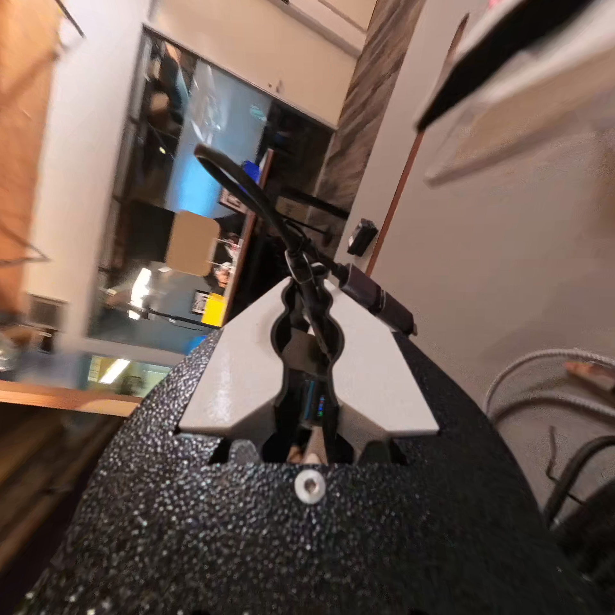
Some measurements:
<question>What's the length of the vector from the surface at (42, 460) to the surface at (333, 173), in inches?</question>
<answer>196.0</answer>
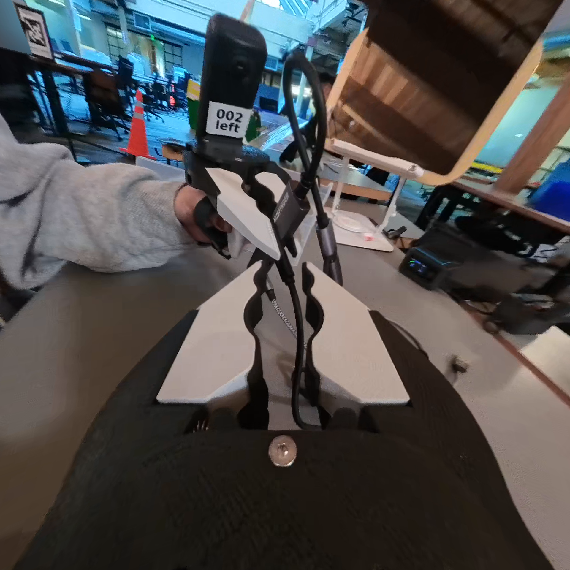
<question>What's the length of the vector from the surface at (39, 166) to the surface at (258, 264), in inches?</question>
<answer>11.5</answer>
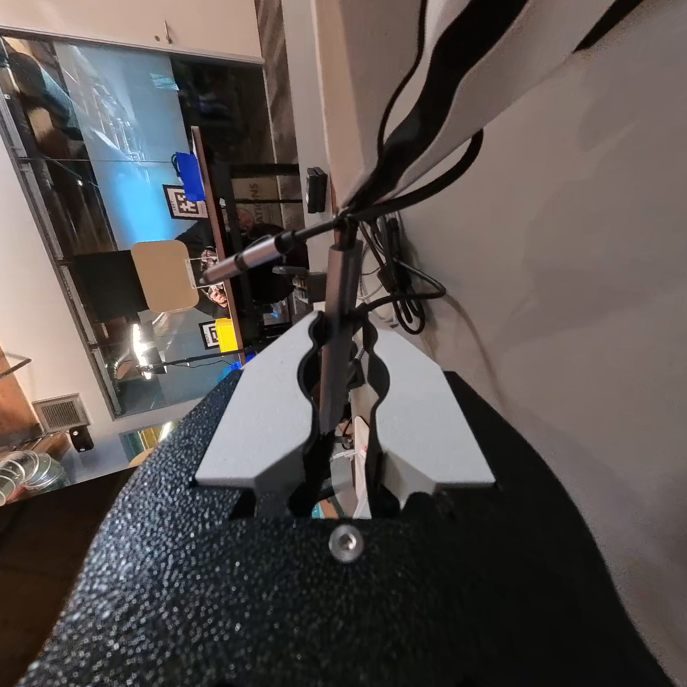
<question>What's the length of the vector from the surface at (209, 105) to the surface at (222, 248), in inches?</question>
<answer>109.2</answer>
